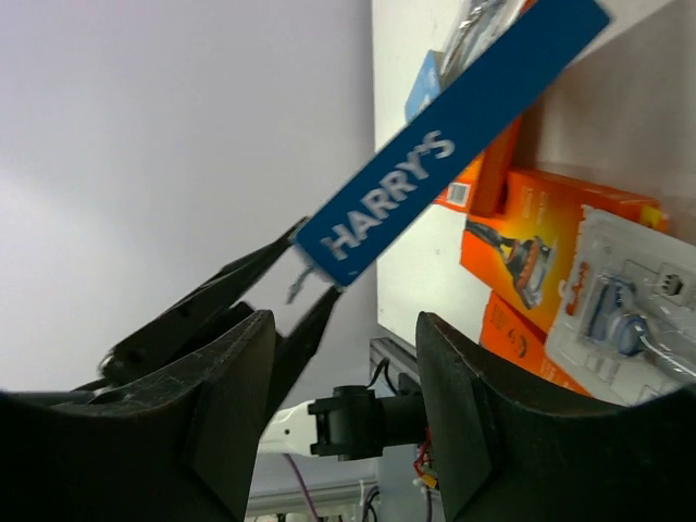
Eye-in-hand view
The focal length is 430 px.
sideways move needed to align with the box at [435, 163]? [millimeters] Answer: 43 millimeters right.
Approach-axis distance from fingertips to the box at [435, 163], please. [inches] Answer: Roughly 2.9 inches.
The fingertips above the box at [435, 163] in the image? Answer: No.
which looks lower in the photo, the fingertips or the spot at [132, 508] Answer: The spot at [132, 508].
